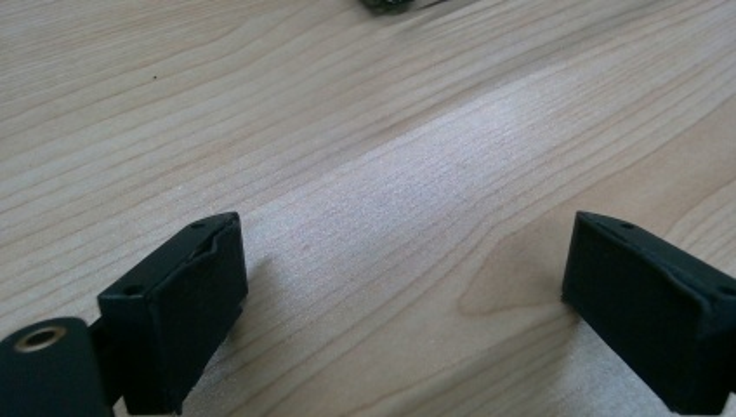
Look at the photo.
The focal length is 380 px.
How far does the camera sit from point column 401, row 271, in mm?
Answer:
approximately 102 millimetres
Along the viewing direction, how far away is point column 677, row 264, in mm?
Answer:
approximately 63 millimetres
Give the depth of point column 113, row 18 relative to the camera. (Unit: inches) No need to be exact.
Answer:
approximately 6 inches
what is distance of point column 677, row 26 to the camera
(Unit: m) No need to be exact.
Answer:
approximately 0.14 metres
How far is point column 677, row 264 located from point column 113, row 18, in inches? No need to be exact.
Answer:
approximately 8 inches
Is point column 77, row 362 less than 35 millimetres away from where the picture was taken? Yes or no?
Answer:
no
